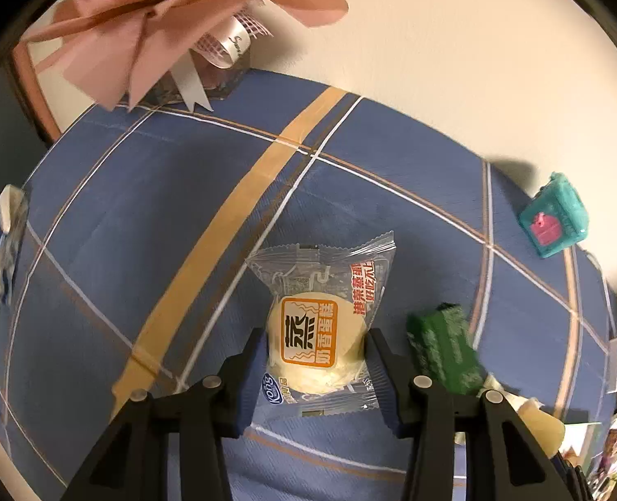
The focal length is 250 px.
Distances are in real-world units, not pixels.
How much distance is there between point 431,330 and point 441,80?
297 millimetres

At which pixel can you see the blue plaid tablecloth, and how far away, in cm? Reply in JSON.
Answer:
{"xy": [151, 218], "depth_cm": 19.1}

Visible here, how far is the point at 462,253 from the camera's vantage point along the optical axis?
20.7cm

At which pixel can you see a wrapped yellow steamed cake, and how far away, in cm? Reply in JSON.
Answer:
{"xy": [315, 344], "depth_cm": 10.4}

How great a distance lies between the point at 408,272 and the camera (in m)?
0.193

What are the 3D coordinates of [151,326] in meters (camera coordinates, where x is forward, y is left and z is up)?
(0.155, 0.118, -0.054)

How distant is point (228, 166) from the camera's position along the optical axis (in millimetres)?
221

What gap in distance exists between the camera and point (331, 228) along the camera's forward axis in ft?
0.663

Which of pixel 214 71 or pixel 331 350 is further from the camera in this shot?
pixel 214 71

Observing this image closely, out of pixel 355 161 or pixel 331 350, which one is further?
pixel 355 161

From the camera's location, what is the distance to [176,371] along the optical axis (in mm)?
144

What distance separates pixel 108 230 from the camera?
0.182 metres

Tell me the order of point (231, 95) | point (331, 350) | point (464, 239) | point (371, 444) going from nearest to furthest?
point (331, 350), point (371, 444), point (464, 239), point (231, 95)

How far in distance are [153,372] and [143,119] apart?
30.7 centimetres

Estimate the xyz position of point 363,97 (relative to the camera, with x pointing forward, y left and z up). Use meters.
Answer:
(0.296, -0.074, 0.213)

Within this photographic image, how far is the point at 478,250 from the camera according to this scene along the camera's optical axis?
211 millimetres

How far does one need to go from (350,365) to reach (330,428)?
7.6 cm

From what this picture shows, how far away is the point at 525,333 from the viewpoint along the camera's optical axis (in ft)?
0.588

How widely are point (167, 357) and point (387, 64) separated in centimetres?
38.9
